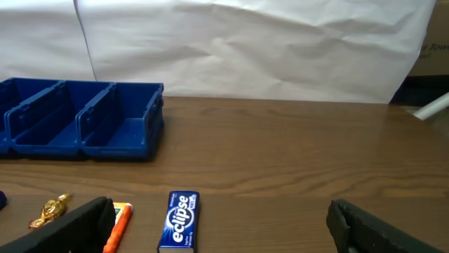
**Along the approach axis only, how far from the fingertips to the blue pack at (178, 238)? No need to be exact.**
8 cm

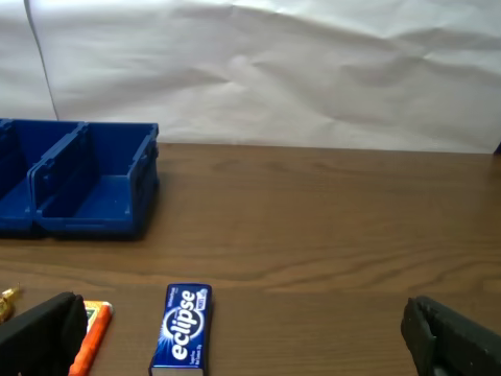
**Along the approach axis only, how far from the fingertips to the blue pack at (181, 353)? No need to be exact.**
8 cm

